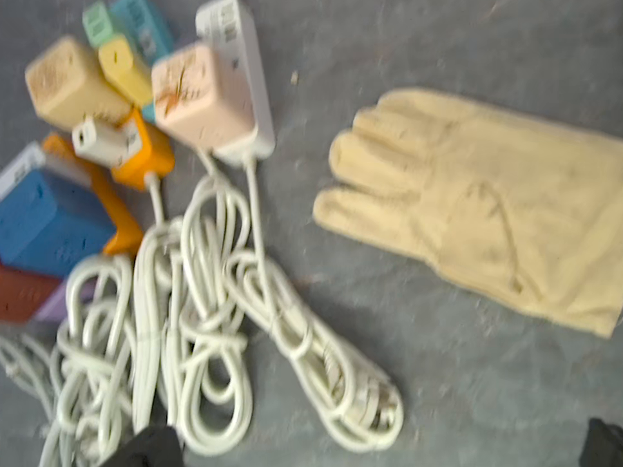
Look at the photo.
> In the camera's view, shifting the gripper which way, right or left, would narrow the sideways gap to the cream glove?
Right.
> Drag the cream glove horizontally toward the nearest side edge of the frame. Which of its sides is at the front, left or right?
Right.
